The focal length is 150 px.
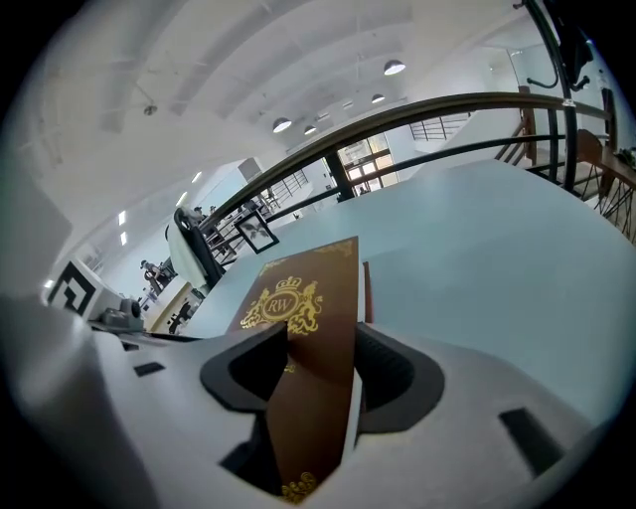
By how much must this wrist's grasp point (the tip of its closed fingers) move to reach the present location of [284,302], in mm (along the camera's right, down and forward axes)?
(-28, -1, 32)

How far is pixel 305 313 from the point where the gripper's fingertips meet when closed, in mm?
18

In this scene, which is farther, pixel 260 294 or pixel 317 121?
pixel 317 121

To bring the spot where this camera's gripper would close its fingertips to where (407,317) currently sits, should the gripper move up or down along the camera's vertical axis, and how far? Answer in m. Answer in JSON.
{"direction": "down", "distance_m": 0.033}

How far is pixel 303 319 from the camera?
12.1 centimetres

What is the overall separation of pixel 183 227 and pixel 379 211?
0.991 meters

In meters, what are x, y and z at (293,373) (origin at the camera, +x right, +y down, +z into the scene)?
(-0.021, 0.098, 0.097)

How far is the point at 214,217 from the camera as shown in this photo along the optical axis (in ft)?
3.054

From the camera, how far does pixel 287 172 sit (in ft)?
2.246

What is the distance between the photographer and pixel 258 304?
14.9 centimetres

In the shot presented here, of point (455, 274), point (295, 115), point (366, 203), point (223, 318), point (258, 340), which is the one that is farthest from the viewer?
point (295, 115)

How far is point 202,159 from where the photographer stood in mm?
2735

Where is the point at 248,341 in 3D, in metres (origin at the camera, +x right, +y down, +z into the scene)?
(-0.040, 0.052, 0.071)

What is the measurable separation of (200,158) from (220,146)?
2.522ft

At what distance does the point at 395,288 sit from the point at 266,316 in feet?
0.581

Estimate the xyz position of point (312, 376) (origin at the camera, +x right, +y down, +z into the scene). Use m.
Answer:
(-0.006, 0.095, 0.092)

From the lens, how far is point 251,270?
0.483 metres

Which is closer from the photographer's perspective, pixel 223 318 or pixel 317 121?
pixel 223 318

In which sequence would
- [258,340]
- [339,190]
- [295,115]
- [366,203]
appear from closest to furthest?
[258,340] < [366,203] < [339,190] < [295,115]

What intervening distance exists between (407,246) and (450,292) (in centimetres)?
12.0

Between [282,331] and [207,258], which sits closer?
[282,331]

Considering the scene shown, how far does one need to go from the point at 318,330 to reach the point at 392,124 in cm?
73.4

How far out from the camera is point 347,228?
0.416 metres

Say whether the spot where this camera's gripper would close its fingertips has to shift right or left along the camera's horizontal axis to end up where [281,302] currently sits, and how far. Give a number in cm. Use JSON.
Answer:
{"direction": "left", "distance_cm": 3.1}

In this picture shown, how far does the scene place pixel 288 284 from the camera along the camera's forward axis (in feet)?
0.494

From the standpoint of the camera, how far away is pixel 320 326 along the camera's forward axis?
112mm

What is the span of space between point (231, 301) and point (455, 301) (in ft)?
1.635
